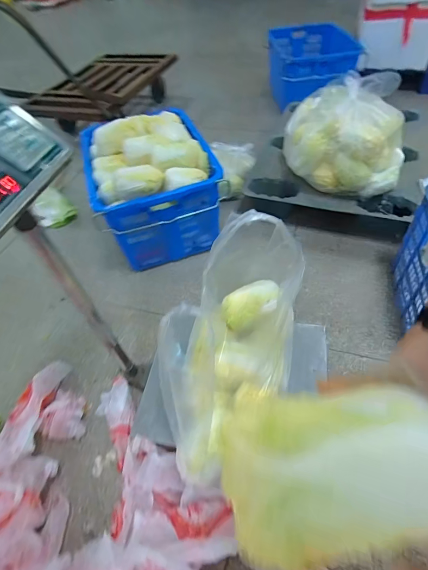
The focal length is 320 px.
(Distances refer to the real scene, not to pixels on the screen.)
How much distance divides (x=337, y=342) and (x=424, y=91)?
6.659ft

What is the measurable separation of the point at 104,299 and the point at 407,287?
3.542ft

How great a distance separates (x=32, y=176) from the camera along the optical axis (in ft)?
1.649

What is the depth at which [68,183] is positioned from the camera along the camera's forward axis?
78.48 inches

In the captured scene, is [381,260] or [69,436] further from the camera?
[381,260]

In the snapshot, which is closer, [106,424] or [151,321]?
[106,424]

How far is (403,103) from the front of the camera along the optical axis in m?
1.815

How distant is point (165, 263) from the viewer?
53.08 inches

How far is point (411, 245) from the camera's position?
3.482ft

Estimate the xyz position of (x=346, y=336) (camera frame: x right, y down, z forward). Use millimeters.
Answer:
(449, 174, 1081)

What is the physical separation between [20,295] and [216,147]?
109.3 centimetres

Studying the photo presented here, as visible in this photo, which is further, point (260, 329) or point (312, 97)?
point (312, 97)

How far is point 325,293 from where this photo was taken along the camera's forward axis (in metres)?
1.199

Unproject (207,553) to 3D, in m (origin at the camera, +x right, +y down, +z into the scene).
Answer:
(-0.013, 0.575, 0.683)

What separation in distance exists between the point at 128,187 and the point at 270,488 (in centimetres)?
104.3

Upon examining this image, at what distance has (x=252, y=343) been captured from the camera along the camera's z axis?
780 mm

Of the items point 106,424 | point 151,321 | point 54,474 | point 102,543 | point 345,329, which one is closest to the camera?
point 102,543

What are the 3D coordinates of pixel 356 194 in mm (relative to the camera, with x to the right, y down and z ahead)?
(577, -369, 1298)

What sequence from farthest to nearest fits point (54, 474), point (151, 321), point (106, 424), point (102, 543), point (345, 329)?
point (151, 321) > point (345, 329) > point (106, 424) > point (54, 474) > point (102, 543)

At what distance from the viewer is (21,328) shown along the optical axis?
1219 millimetres

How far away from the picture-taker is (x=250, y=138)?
2.097 meters

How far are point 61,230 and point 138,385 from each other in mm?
995

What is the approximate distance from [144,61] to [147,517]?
280.6cm
